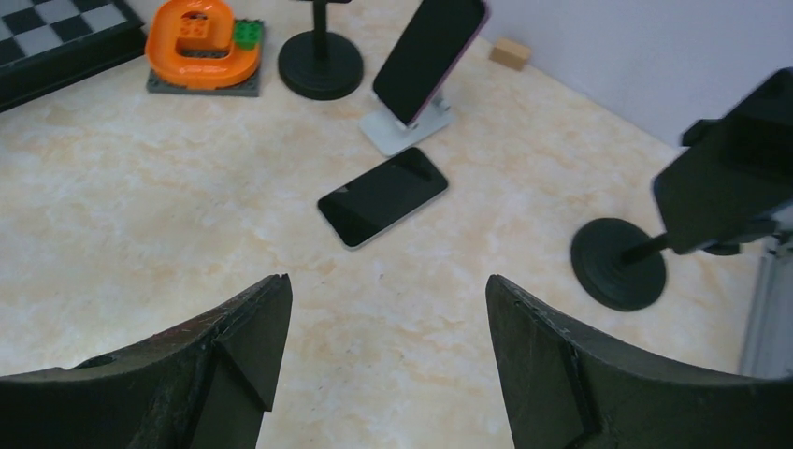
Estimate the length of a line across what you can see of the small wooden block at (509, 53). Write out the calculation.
Actual size ≈ 5.0 cm
Edges: (494, 47), (527, 60)
Apparent size = √((527 − 494)² + (60 − 47)²) = 35 px
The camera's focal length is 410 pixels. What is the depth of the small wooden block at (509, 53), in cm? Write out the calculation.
Distance from the camera = focal length × actual size / apparent size = 410 × 5.0 / 35 = 58.6 cm
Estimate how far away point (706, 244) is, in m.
0.295
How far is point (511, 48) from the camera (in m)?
0.570
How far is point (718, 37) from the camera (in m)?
0.447
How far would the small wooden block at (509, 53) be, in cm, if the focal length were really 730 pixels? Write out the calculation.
Distance from the camera = focal length × actual size / apparent size = 730 × 5.0 / 35 = 104.3 cm
